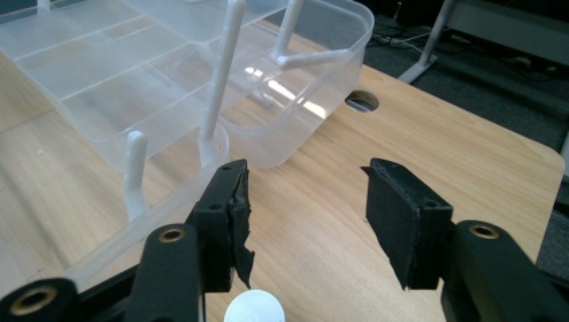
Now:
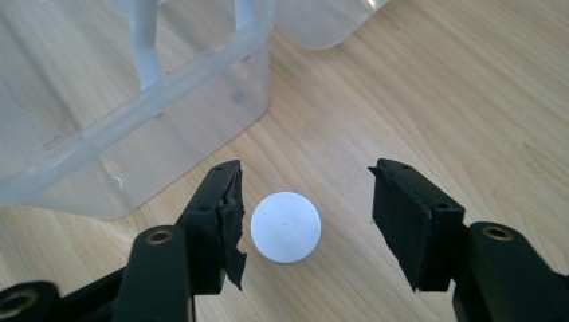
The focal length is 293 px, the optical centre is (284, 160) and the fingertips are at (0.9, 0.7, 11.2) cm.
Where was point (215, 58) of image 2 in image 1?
[192, 186]
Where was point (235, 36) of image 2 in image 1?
[202, 172]
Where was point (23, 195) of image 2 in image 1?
out of view
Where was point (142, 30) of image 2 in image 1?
[133, 178]
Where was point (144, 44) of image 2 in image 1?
[133, 188]
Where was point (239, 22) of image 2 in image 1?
[204, 161]
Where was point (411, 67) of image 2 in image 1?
[347, 170]
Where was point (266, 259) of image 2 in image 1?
out of view
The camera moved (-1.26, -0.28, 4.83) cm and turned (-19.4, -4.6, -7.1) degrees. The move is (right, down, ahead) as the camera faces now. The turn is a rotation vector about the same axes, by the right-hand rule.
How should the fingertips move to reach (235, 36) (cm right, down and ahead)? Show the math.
Match in image 1: (202, 172)
Lens distortion: small
Corrected for the turn = (202, 172) rotated by (19.4, 4.6, 7.1) degrees = (229, 62)
Shift in y = 62 − 36 = 26 px
Pixels from centre = 62 − 160 = -98 px
Depth = (focal length × move down − pixels from centre × move ahead) ÷ shift = (293 × (-0.28) − (-98) × 4.83) ÷ 26 = (-82.04 − (-473.34)) ÷ 26 = 391.3 ÷ 26 = 15.1 cm
Right of the camera = (x − centre x) × depth ÷ focal length = (235 − 284) × 15.1 ÷ 293 = -2.5 cm
Down from the camera = (y − centre y) × depth ÷ focal length = (36 − 160) × 15.1 ÷ 293 = -6.4 cm
From the fingertips = (right, down, depth) − fingertips = (-2.5, -6.4, 15.1) − (0.9, 0.7, 11.2) = (-3.4, -7.1, 3.9) cm
If I closed now, would that point be between the fingertips? no
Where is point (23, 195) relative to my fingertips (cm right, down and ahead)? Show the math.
Match in image 1: out of view, so can't triangulate
Depth ≈ 12.5 cm
Right of the camera = (x − centre x) × depth ÷ focal length = (23 − 284) × 12.5 ÷ 293 = -11.1 cm
Down from the camera = (y − centre y) × depth ÷ focal length = (195 − 160) × 12.5 ÷ 293 = 1.5 cm
From the fingertips = (right, down, depth) − fingertips = (-11.1, 1.5, 12.5) − (0.9, 0.7, 11.2) = (-12.0, 0.8, 1.3) cm
If I closed now, would that point be between the fingertips? no
